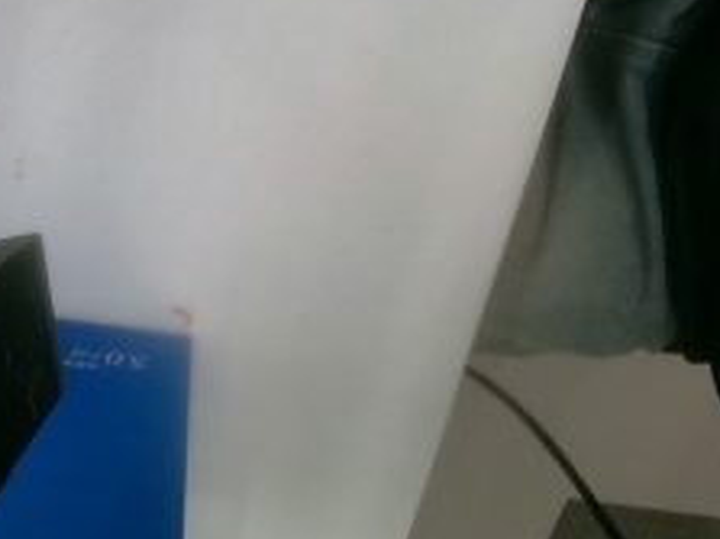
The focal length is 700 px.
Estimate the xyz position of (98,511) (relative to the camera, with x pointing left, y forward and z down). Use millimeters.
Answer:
(82, 217, 75)

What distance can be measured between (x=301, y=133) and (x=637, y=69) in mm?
239

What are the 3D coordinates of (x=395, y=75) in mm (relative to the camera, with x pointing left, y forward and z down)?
(-15, 295, -83)

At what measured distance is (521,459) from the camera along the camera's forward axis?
1.176 metres

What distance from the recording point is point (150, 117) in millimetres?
282

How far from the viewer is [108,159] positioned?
11.22 inches

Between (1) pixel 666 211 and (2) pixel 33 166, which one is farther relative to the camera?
(1) pixel 666 211

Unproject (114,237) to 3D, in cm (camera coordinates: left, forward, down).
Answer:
(10.7, 29.9, -1.4)

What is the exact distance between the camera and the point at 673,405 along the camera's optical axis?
3.880ft

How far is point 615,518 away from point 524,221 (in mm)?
1013

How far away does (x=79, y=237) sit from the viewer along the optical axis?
296mm

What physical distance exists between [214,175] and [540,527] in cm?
113.9

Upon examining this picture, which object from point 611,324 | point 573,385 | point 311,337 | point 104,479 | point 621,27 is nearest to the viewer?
point 104,479

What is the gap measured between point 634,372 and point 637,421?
0.330 feet

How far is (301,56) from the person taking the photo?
0.284m

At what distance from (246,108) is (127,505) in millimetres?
159

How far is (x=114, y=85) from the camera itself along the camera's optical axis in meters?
0.274

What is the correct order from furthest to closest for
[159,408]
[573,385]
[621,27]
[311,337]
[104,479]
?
[573,385], [621,27], [311,337], [159,408], [104,479]

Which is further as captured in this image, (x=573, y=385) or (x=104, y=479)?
(x=573, y=385)

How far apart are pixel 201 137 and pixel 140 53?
0.041 m

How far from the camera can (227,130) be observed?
29.0 centimetres

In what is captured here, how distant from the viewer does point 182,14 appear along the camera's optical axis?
0.879 ft
